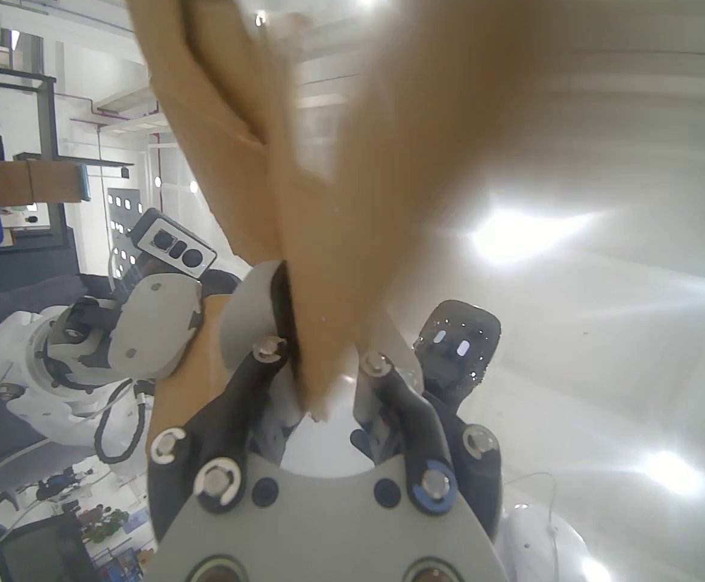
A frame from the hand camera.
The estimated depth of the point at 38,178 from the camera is 0.477 meters.
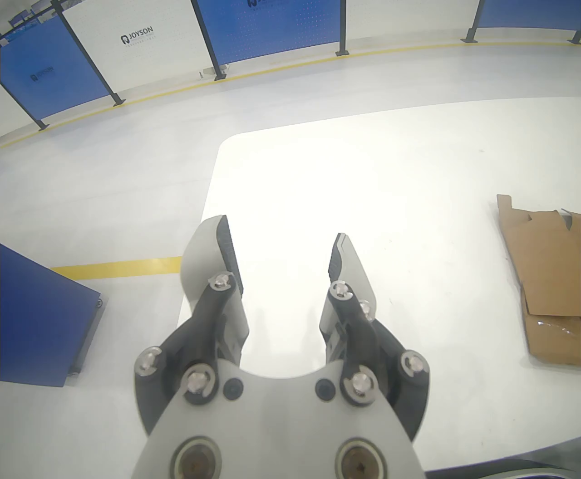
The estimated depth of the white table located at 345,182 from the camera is 0.390 meters.
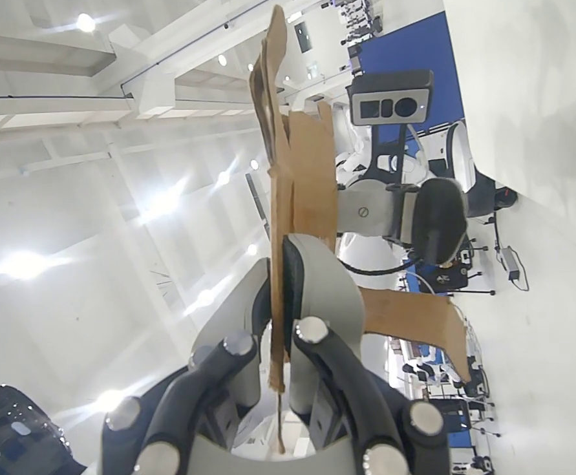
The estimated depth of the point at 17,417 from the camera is 0.450 meters.
